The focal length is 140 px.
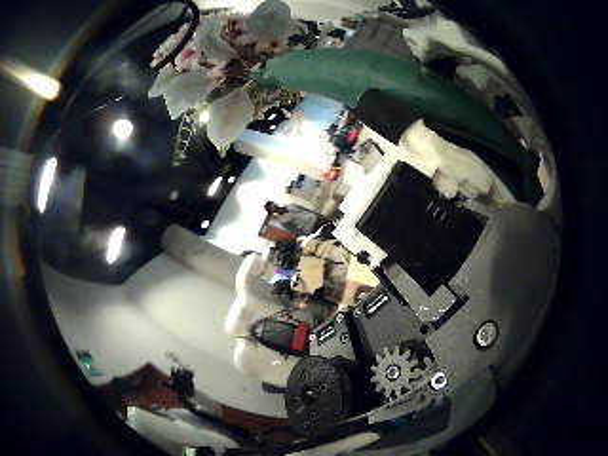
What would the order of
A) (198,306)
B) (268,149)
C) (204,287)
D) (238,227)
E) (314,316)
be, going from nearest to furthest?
(198,306)
(204,287)
(314,316)
(268,149)
(238,227)

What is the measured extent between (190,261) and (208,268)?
37.8 cm

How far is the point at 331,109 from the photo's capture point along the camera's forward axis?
5.94 meters

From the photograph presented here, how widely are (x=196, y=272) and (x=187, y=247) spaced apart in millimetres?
504

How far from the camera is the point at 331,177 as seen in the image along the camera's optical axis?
10.191 ft

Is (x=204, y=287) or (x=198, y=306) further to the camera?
(x=204, y=287)

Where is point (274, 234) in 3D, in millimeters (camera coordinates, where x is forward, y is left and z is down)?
(4401, 793, 309)

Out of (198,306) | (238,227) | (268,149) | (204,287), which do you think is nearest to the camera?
(198,306)

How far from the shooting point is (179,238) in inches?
89.04

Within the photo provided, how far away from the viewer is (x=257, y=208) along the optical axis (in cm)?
461.5

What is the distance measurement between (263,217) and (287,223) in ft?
8.71

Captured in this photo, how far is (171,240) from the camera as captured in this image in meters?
2.20

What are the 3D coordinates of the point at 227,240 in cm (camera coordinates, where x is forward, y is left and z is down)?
(414.7, 226.6, 48.6)

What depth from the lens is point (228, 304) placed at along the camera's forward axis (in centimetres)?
198.4

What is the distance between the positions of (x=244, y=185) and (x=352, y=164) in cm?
363.8

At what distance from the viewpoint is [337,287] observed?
551mm

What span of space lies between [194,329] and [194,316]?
223 millimetres

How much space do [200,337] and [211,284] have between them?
1.05m

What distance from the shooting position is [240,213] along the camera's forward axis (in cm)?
446.0

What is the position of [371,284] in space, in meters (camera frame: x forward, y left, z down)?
(0.681, -0.379, 0.316)

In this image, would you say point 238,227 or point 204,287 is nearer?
point 204,287

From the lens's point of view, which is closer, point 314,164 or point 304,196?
point 314,164

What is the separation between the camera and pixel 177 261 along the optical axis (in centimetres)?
216.0
